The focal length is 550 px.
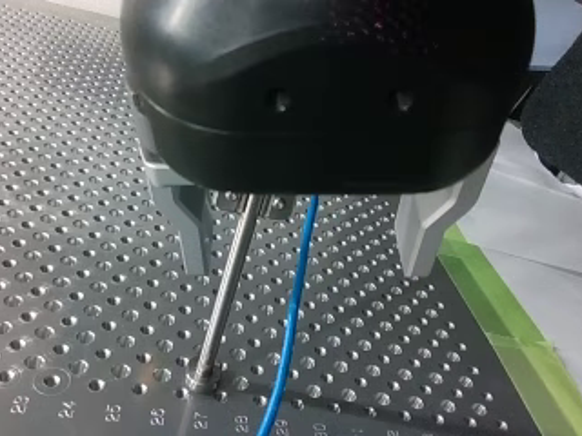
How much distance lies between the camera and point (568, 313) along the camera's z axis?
17.40 inches

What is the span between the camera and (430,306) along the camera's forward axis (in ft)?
1.285

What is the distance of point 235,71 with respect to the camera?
0.083 m

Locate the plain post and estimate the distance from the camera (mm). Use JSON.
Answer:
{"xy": [228, 293], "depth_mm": 246}

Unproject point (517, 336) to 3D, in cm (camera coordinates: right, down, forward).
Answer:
(15.7, 8.3, 39.1)

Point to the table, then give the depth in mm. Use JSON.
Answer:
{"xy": [11, 226], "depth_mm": 335}

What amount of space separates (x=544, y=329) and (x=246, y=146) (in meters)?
0.382

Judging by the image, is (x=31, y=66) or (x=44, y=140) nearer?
(x=44, y=140)

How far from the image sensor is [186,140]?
0.094 m

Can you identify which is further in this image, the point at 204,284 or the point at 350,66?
the point at 204,284

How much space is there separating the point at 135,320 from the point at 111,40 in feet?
1.660

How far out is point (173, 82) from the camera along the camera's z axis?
0.087 meters

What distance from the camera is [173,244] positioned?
14.39 inches

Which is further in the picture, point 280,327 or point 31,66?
point 31,66

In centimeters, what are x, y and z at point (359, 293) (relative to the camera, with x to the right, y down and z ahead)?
(4.7, 5.2, 38.0)

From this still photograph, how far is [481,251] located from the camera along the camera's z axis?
485 millimetres

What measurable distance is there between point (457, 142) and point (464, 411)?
259mm

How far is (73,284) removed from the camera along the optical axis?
0.307 meters

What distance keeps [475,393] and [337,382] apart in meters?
0.087
